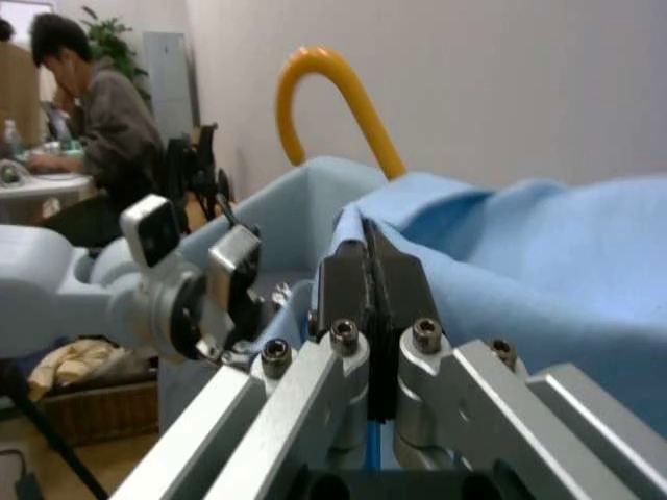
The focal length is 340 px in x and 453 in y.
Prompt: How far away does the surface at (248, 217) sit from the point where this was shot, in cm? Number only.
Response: 138.4

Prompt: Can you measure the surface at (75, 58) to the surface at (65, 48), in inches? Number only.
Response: 1.7

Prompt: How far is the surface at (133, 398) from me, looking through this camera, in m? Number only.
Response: 1.303

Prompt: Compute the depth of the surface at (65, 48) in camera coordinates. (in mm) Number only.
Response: 1490

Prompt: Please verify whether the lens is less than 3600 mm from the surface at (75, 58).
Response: yes

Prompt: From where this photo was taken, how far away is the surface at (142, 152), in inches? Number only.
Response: 65.3

